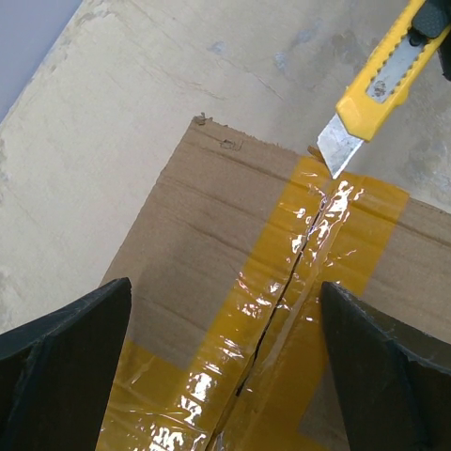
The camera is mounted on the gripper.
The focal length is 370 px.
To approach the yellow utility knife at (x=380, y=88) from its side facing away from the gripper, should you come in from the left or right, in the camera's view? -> right
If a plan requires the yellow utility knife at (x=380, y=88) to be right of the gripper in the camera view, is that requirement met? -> yes
